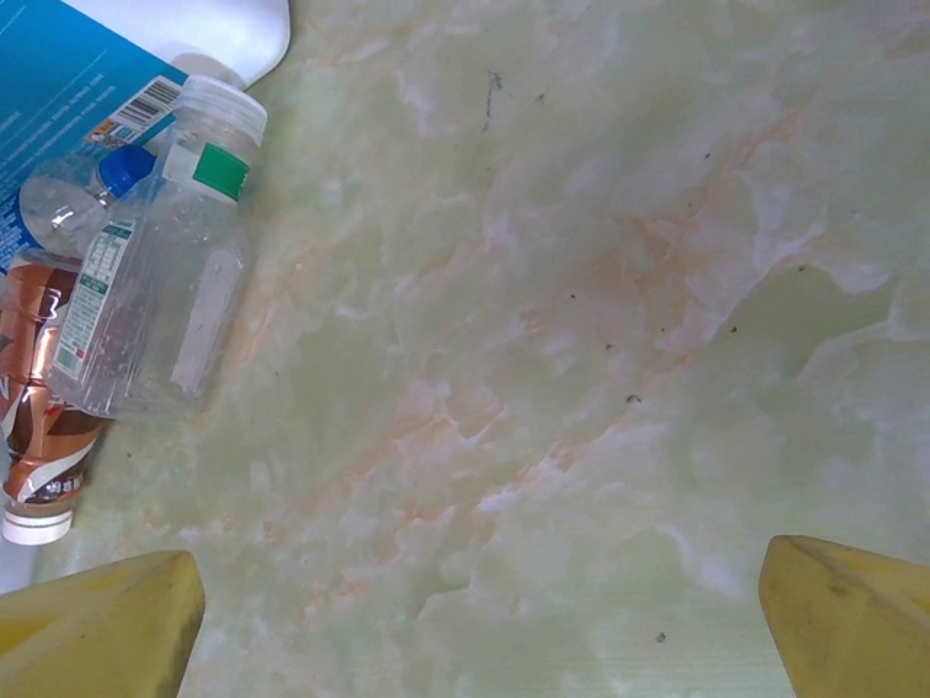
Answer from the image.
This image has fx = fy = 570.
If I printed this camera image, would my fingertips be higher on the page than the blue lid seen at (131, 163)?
No.
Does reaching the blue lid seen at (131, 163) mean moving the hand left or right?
Pretty sure it's left.
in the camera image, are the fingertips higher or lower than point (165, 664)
In the camera image, the fingertips appear higher than point (165, 664).
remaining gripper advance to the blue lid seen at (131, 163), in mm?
Roughly 258 mm ahead of the tips.
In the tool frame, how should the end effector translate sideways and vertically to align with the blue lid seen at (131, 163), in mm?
You'd move 190 mm to the left and 36 mm up.
